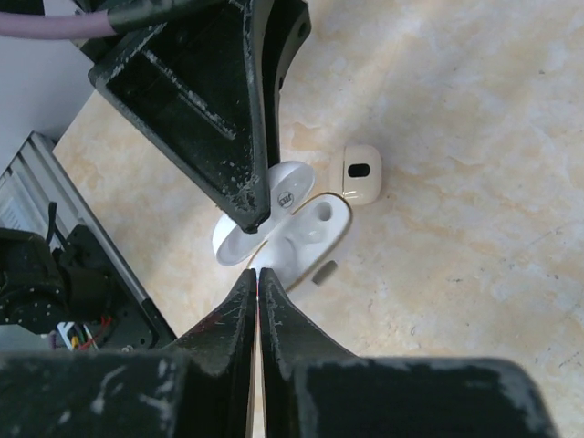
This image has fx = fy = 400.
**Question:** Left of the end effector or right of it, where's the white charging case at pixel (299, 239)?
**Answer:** right

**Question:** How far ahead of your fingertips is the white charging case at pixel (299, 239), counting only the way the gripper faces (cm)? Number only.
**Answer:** 1.9

